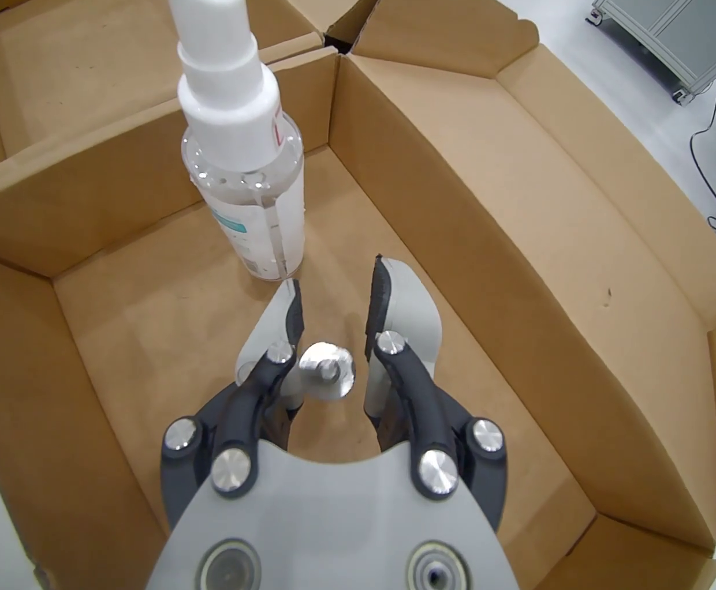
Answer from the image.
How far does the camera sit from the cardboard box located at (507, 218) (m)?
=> 0.136 metres
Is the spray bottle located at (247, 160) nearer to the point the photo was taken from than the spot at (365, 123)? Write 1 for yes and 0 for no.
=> 1
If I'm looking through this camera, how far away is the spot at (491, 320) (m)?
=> 0.167 metres
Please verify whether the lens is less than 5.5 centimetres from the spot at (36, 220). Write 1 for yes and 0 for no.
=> 0
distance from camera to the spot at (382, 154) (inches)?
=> 6.5 inches
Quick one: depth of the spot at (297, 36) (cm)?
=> 15.9 centimetres
